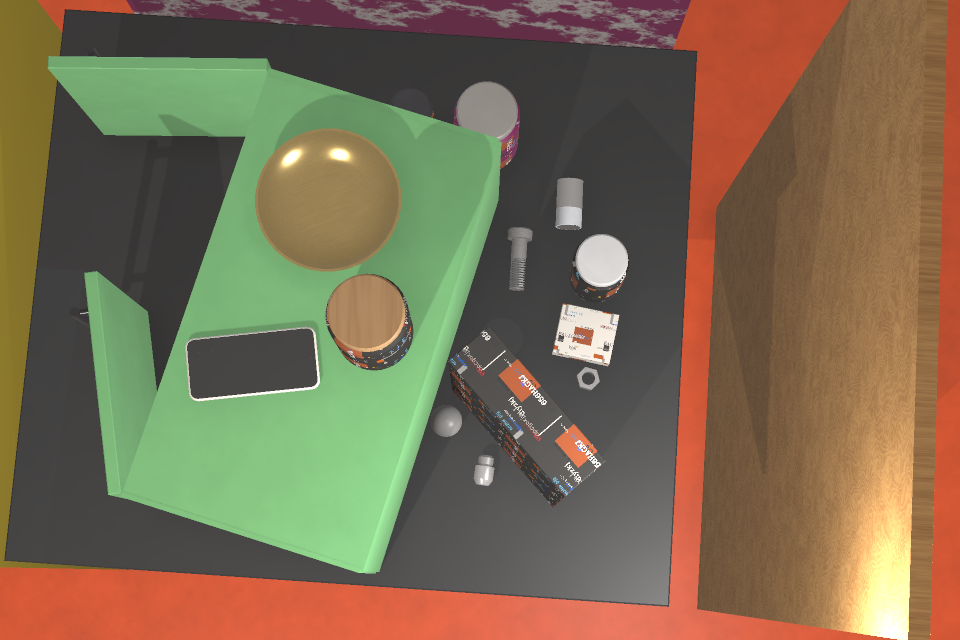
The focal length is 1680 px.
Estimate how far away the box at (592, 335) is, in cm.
209.3
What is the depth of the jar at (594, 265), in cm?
201.0
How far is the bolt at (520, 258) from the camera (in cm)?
210.7
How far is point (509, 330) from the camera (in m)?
2.121
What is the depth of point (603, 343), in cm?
210.5
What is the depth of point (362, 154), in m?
1.850
